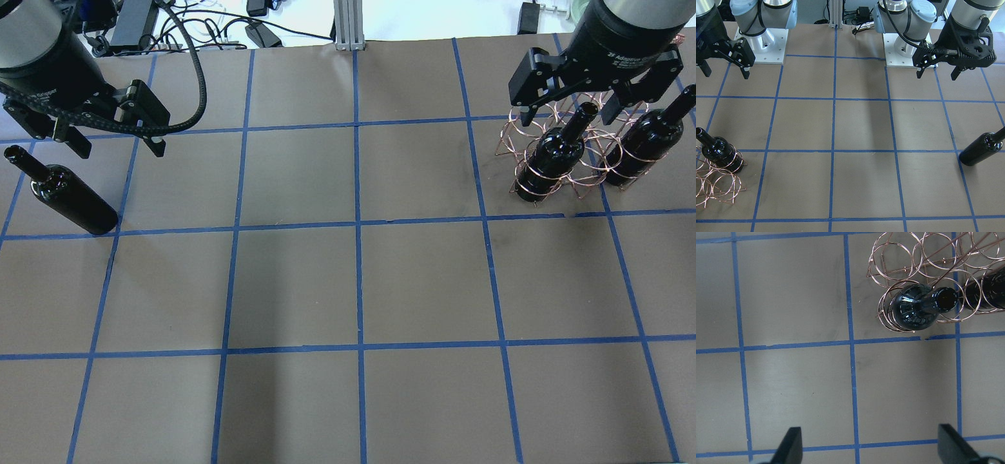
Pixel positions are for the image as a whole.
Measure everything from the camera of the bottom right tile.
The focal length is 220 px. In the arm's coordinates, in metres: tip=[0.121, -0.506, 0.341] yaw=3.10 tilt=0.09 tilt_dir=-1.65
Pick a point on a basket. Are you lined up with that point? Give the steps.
Basket: at (904, 261)
Where the gripper would land: (856, 373)
Offset right in the picture ≈ 0.107 m
Offset up in the picture ≈ 0.245 m
Picture right, in the arm's axes = (cos(yaw), sin(yaw)) = (cos(3.10), sin(3.10)) = (-0.999, 0.042)
Picture up, in the arm's axes = (-sin(yaw), cos(yaw)) = (-0.042, -0.999)
Move = offset right × picture right + offset up × picture up = 0.107 × (-0.999, 0.042) + 0.245 × (-0.042, -0.999) = (-0.117, -0.240) m
New position = tip + move = (0.121, -0.506) + (-0.117, -0.240) = (0.004, -0.746) m
Length of the move = √((-0.117)² + (-0.240)²) = 0.267 m
Lined up (within 0.02 m)? 0.267 ≥ 0.02, so no
